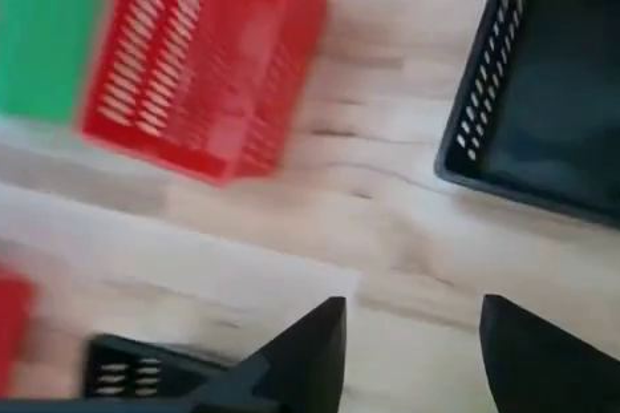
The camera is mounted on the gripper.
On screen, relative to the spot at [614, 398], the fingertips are higher.
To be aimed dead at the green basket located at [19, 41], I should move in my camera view up.
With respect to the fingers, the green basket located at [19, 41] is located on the left.
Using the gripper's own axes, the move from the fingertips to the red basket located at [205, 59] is 13.0 centimeters to the left, 7.1 centimeters up and 23.3 centimeters forward.
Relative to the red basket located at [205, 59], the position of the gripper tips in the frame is lower.
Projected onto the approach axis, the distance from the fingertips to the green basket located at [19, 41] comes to 21.3 centimeters.
